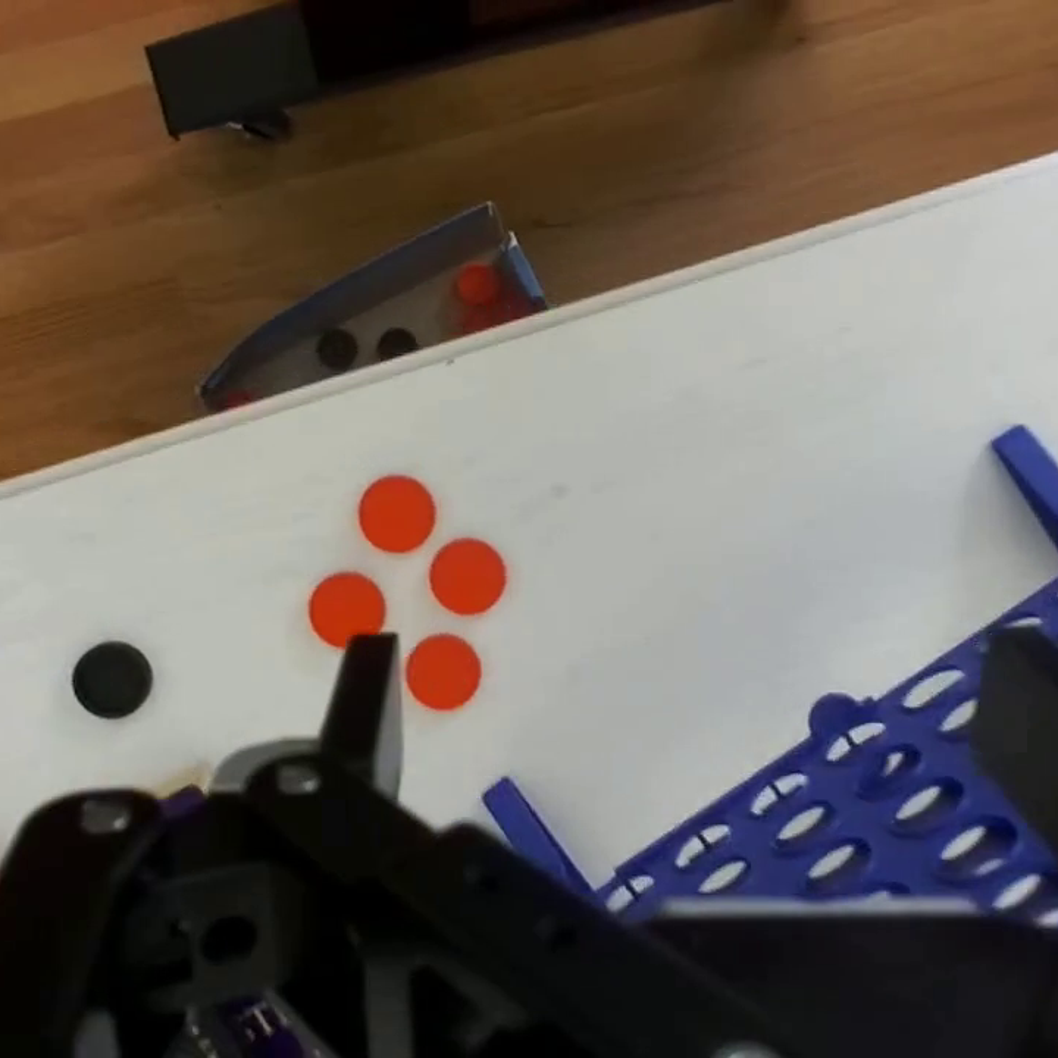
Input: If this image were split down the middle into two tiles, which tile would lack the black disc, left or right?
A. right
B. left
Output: A. right
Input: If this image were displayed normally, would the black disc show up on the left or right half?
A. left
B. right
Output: A. left
